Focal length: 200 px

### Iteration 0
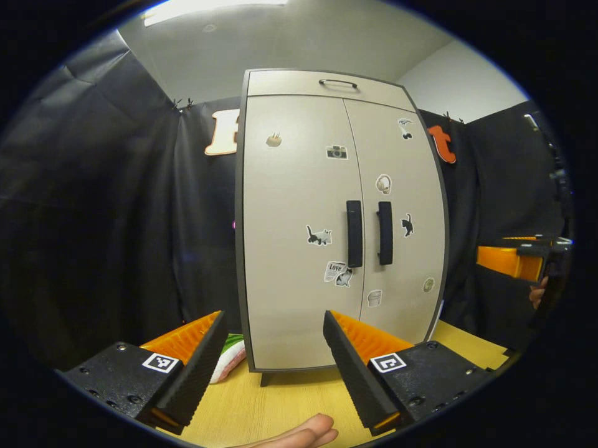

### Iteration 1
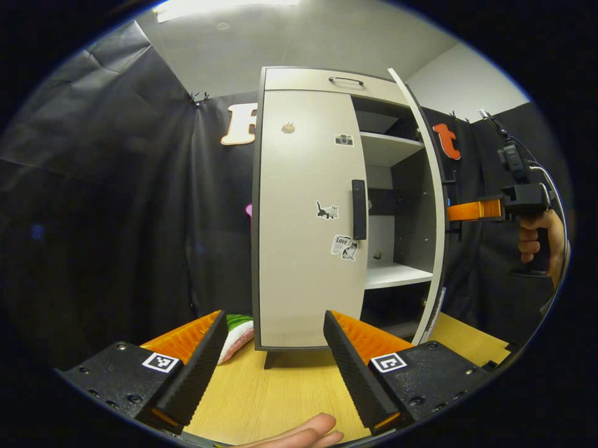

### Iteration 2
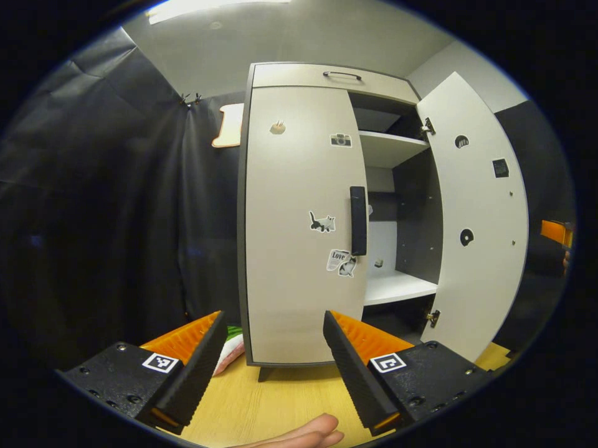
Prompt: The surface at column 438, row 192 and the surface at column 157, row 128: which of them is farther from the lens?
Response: the surface at column 157, row 128

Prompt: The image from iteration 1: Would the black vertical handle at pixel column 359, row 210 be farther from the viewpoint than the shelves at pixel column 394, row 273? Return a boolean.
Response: False

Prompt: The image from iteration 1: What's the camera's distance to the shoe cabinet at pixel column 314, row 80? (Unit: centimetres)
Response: Close to 44.6 centimeters.

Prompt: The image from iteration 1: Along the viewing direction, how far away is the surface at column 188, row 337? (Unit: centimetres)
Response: Estimated at 8.8 centimeters.

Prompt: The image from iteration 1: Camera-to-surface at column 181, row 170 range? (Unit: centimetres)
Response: The camera is 73.8 centimeters from the surface at column 181, row 170.

